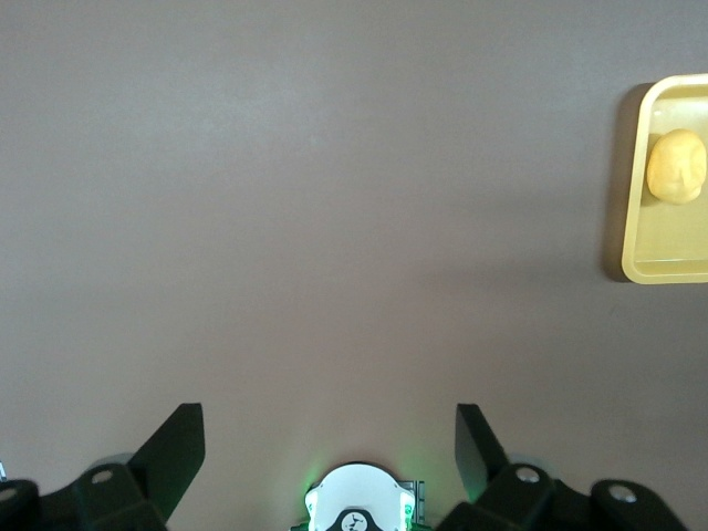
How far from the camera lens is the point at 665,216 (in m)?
0.569

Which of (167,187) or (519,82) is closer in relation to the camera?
(519,82)

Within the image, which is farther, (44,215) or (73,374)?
(73,374)

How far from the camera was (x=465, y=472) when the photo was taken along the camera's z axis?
0.448ft

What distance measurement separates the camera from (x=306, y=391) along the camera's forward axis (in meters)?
0.675

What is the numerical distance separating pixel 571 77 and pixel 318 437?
633mm

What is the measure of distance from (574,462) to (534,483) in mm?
695

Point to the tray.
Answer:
[642,266]

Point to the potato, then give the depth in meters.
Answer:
(675,166), 0.515 meters

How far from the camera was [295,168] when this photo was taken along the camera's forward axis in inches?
23.08

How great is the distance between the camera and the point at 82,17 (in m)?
0.553

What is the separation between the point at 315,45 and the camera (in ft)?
1.783

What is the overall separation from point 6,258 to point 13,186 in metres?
0.115

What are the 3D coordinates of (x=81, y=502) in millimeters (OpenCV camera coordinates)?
(-62, 52, 96)

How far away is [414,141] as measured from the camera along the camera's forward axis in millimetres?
566

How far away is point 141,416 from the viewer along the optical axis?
2.335 ft

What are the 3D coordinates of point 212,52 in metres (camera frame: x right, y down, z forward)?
(-0.188, -0.283, 0.554)

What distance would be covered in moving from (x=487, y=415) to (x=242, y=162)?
0.524 meters

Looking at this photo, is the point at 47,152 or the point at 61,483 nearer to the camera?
the point at 47,152
